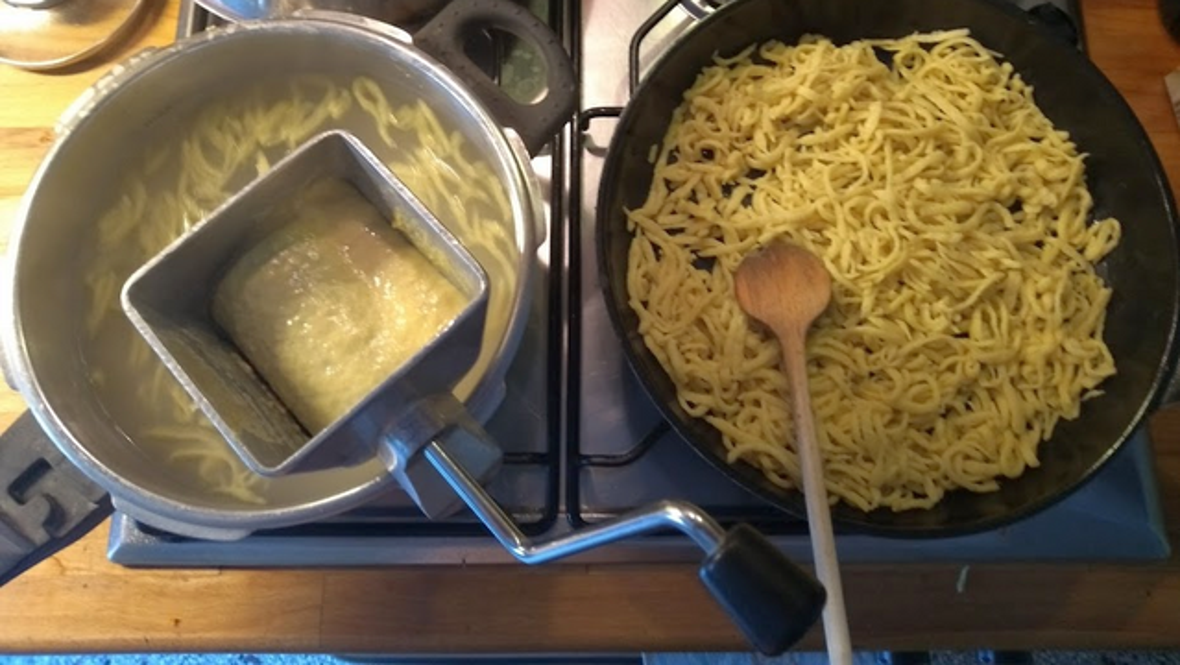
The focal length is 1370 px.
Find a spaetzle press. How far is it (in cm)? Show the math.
Pixel: (410, 398)
Endpoints: (161, 253), (804, 630)
Apparent size = sqrt((804 - 161)^2 + (630 - 253)^2) = 745 px
Physical size: about 28.0 cm
Depth = focal length * physical size / apparent size = 1370 * 28.0 / 745 = 51.5 cm
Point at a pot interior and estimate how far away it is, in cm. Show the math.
Pixel: (191, 176)
Endpoints: (50, 427), (420, 58)
Apparent size = sqrt((420 - 50)^2 + (427 - 58)^2) = 523 px
Physical size: about 23.1 cm
Depth = focal length * physical size / apparent size = 1370 * 23.1 / 523 = 60.5 cm
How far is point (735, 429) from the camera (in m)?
0.626
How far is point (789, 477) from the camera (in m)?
0.615
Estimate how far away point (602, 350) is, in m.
0.663
